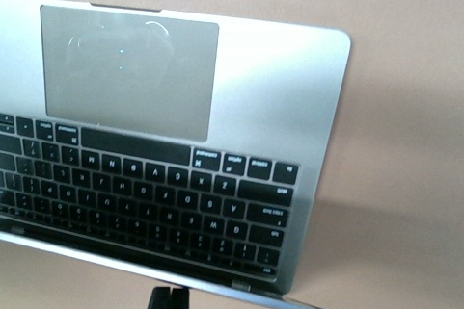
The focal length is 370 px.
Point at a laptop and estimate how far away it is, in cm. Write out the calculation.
Location: (150, 142)
Opposite edges: (129, 271), (155, 9)
Apparent size = √((155 − 129)² + (271 − 9)²) = 263 px
Actual size ≈ 20.7 cm
Distance = focal length × actual size ÷ apparent size = 370 × 20.7 ÷ 263 = 29.1 cm
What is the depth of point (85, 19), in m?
0.269
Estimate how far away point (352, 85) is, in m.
0.248
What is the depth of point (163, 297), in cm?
14.7
